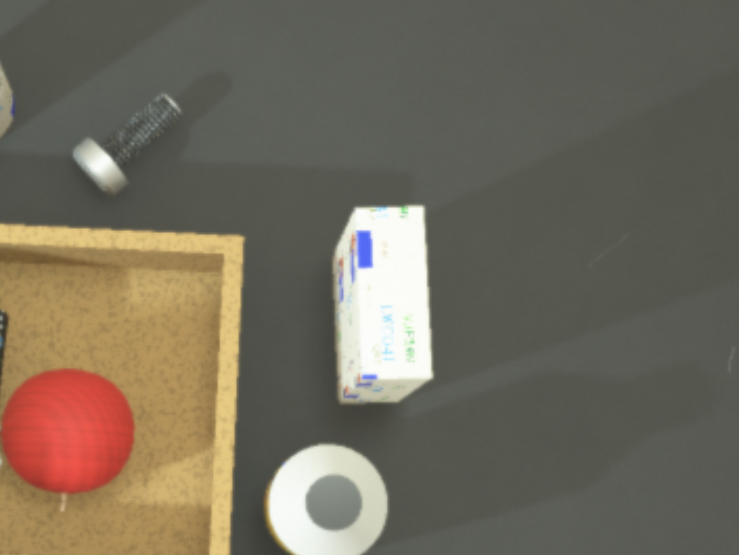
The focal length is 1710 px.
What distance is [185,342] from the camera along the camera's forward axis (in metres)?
1.051

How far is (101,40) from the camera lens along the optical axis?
1.078m

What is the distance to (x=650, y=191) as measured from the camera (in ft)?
3.600

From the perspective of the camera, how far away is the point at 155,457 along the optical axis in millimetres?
1039

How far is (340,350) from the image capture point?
1035 mm

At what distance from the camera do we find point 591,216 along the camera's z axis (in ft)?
3.580
